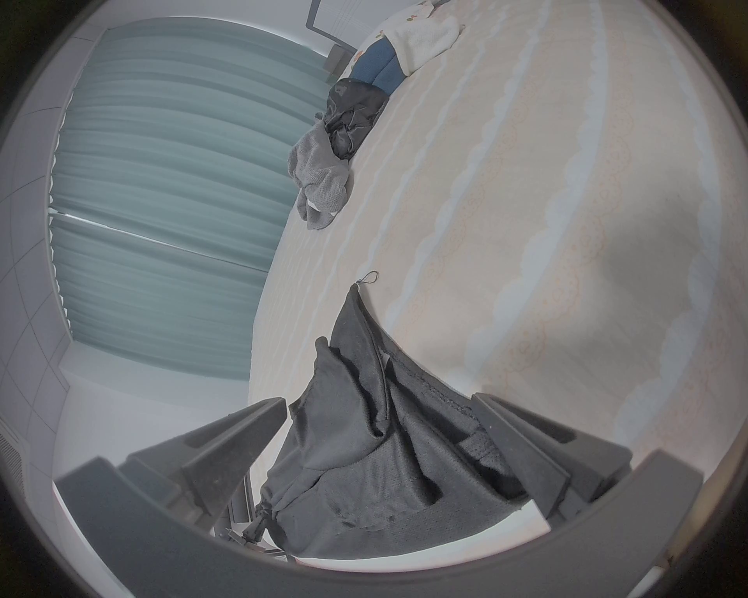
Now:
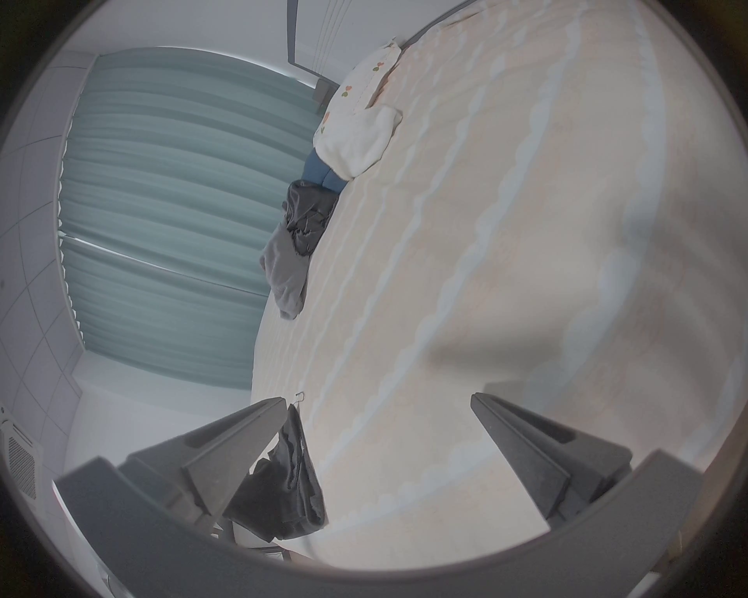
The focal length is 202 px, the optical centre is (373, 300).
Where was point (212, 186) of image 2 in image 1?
[216, 151]
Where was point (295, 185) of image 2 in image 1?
[341, 81]
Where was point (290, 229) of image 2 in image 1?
[329, 128]
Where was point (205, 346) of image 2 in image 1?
[200, 331]
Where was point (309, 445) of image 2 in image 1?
[406, 341]
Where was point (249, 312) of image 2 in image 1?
[249, 291]
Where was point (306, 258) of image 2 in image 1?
[346, 160]
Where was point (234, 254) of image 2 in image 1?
[234, 225]
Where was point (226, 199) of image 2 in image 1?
[230, 165]
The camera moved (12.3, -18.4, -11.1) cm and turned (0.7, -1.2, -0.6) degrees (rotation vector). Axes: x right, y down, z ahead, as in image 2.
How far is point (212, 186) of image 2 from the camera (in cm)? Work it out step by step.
Same point in image 1: (216, 151)
Lens distortion: too large to triangulate
Depth ≈ 108.6 cm
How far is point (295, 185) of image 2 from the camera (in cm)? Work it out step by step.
Same point in image 1: (341, 81)
Lens distortion: too large to triangulate
Depth ≈ 40.0 cm
